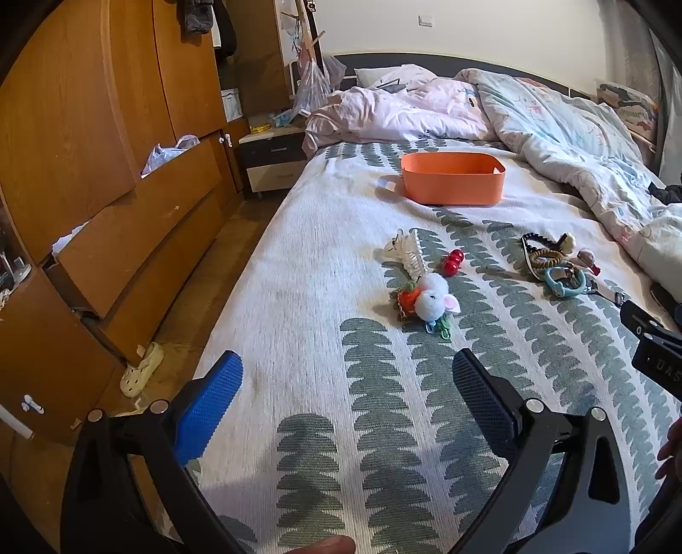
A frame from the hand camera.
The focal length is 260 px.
Prompt: Is the gap between the camera and the surface at (175, 200) smaller than 20 inches? Return a boolean.
Response: false

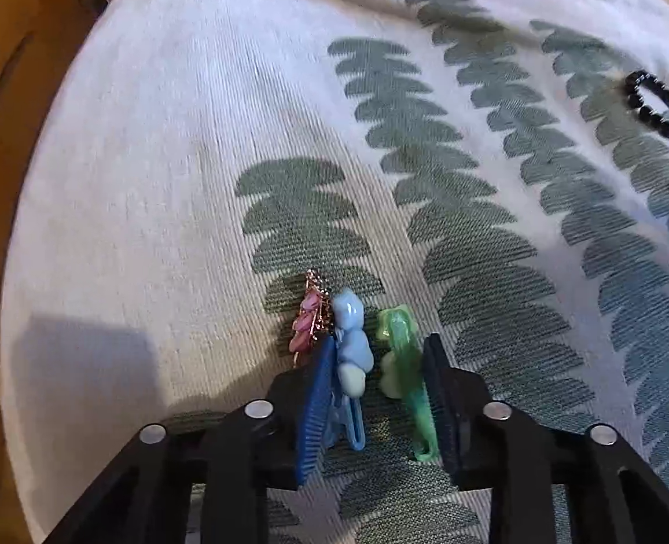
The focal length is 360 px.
Prompt: Is the gap between the camera and the surface at (142, 284) smaller than 12 inches? Return a boolean.
Response: true

